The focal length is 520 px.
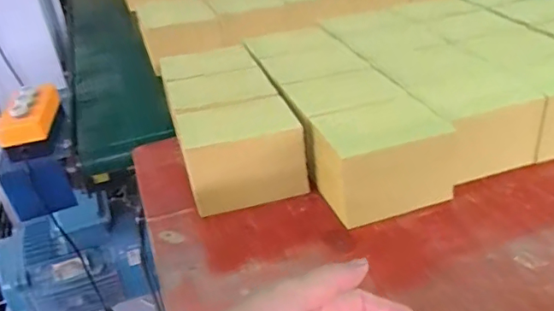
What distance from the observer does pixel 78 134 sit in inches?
37.73

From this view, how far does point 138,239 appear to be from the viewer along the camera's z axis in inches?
53.67

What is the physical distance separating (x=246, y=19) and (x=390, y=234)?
76.6 cm

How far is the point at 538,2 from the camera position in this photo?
3.283ft

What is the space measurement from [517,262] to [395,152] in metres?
0.190

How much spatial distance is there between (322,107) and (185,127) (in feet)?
0.670

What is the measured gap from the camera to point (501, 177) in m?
0.745

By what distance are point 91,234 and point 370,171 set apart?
3.066 feet

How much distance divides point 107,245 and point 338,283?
1158mm

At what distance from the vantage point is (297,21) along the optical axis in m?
1.268

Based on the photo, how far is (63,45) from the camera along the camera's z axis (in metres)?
1.635

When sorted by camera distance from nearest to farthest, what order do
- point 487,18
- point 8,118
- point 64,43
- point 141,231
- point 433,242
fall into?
point 433,242
point 8,118
point 487,18
point 141,231
point 64,43

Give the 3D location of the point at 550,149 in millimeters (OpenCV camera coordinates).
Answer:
(407, -10, 771)

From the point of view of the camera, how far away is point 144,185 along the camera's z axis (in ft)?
2.813

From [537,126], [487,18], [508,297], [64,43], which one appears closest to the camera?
[508,297]

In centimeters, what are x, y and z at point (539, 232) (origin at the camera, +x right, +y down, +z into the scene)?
(32.5, 9.6, 64.2)

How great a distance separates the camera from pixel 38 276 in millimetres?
1355

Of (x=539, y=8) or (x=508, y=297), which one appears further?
(x=539, y=8)

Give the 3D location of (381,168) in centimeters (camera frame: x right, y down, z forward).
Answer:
(13.0, 1.6, 64.2)

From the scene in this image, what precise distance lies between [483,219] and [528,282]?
10.9 cm

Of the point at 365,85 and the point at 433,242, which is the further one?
the point at 365,85

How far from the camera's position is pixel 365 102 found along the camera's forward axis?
747 millimetres

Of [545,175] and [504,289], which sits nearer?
[504,289]
